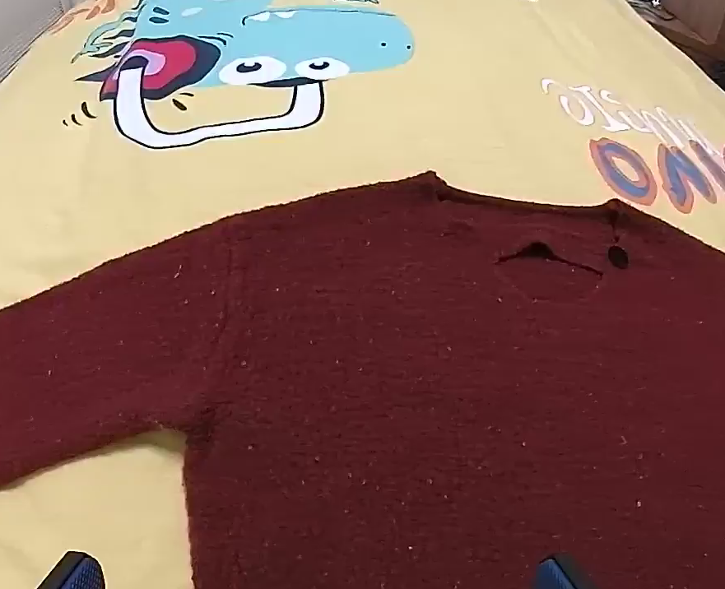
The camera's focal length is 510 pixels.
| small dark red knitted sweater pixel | (436, 414) |
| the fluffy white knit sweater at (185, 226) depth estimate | not visible |
